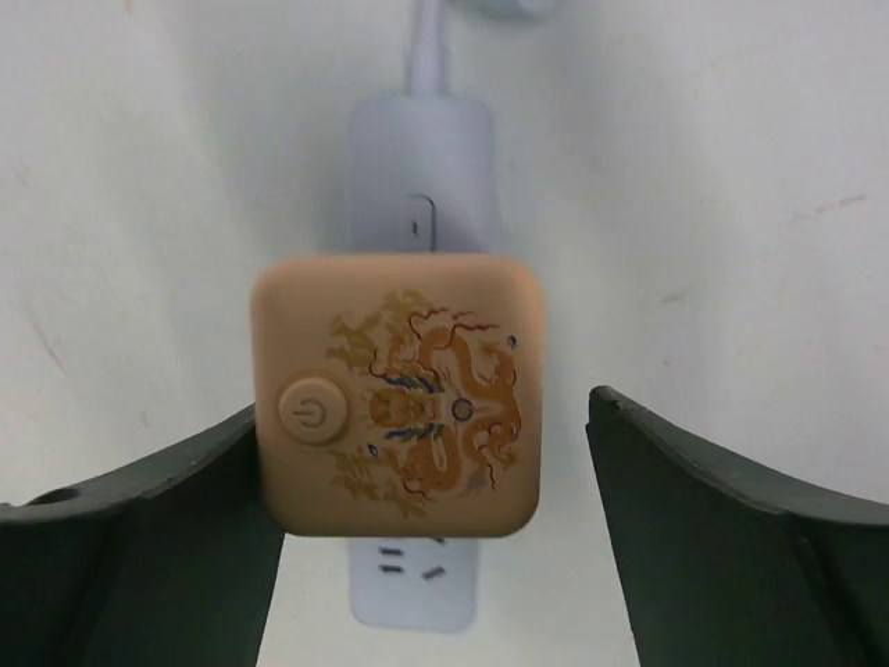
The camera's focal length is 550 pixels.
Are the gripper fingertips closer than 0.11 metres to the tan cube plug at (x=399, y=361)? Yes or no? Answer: Yes
